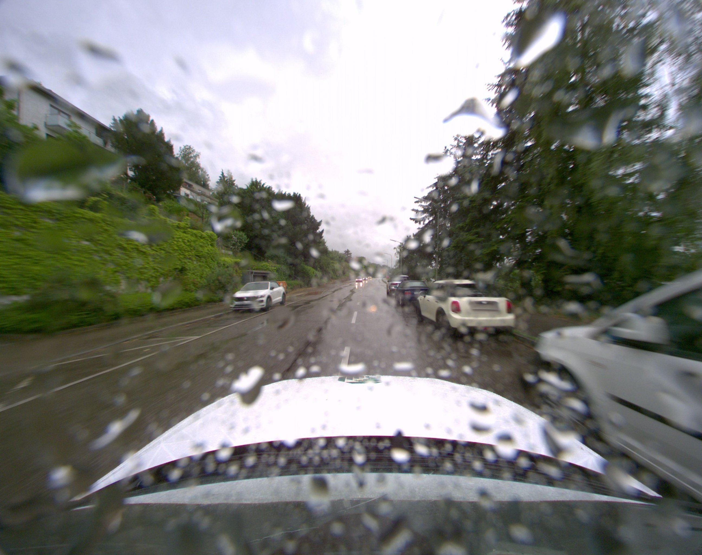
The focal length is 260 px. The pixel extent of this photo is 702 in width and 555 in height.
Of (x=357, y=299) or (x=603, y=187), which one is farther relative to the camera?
(x=357, y=299)

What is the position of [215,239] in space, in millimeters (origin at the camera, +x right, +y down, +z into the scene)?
(-9841, -2533, 18376)

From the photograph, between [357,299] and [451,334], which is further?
[357,299]

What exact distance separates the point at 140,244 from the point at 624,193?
18.3 meters

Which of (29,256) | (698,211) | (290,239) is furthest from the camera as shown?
(290,239)

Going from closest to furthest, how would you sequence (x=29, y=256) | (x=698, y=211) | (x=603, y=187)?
1. (x=698, y=211)
2. (x=603, y=187)
3. (x=29, y=256)

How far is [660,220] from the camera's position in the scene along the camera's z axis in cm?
546

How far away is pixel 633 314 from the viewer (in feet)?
6.13

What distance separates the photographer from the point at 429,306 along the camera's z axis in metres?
7.61

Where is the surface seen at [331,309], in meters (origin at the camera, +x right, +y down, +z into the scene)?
(-1.16, 1.57, 12.29)

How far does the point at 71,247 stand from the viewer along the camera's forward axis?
948 cm

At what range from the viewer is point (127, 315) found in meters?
9.62

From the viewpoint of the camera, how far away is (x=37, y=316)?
23.3 ft

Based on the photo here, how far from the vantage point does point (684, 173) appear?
5445mm

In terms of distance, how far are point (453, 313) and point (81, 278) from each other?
11472mm

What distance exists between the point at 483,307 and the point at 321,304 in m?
10.1

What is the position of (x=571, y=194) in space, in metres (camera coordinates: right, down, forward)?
(7.00, -2.61, 8.53)

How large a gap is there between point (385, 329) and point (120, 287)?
11735 mm

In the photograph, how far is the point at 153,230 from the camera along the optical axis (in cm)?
1310

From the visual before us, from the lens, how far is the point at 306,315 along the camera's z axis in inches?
421

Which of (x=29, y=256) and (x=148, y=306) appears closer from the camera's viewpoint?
(x=29, y=256)

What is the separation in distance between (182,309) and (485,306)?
1317cm

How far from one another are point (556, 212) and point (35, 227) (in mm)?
17861
